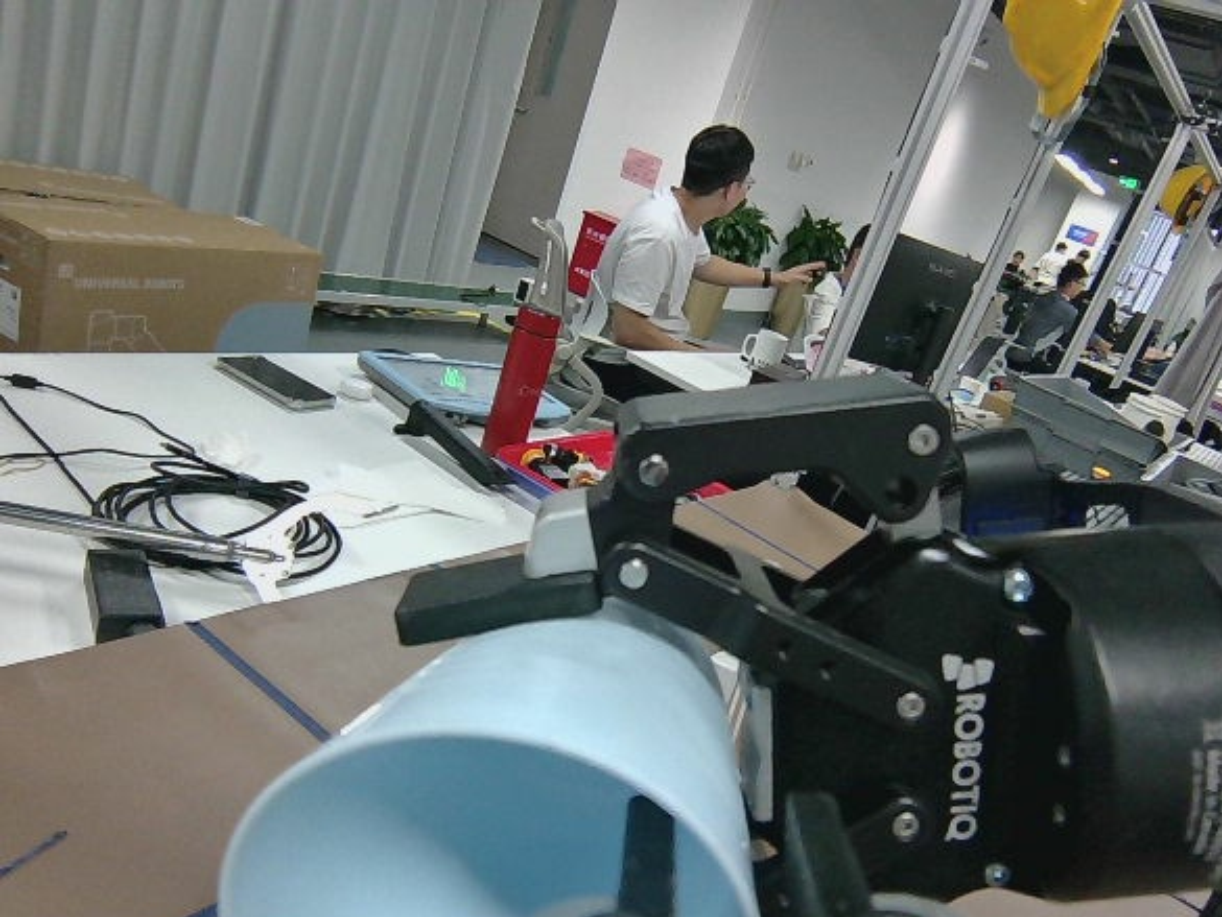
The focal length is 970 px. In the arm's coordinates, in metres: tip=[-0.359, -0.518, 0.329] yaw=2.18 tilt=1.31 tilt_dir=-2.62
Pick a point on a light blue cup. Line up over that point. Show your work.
Light blue cup: pixel (462, 815)
Going straight down, the gripper lands at: (748, 851)
Error right in the picture ~ -0.047 m
Error up in the picture ~ 0.020 m
Picture right, in the arm's axes = (cos(yaw), sin(yaw)) = (cos(2.18), sin(2.18)) = (-0.572, 0.820)
Picture up, in the arm's axes = (-sin(yaw), cos(yaw)) = (-0.820, -0.572)
Move = error right * picture right + error up * picture up = -0.047 * (-0.572, 0.820) + 0.020 * (-0.820, -0.572) = (0.010, -0.050) m
Target = tip + move = (-0.359, -0.518) + (0.010, -0.050) = (-0.349, -0.568) m
Distance to move = sqrt(0.010**2 + (-0.050)**2) = 0.051 m
Lined up already (within 0.02 m)? 0.051 >= 0.02, so no
